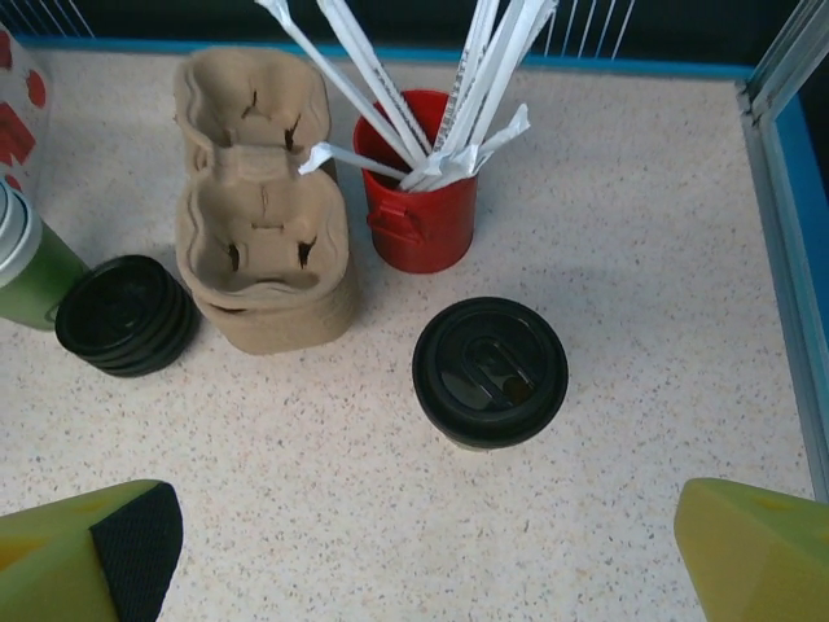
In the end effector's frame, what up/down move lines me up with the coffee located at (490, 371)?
down by 8.0 cm
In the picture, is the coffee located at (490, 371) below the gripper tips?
no
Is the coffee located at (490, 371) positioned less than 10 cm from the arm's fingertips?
no
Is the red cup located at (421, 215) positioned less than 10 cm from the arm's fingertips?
no
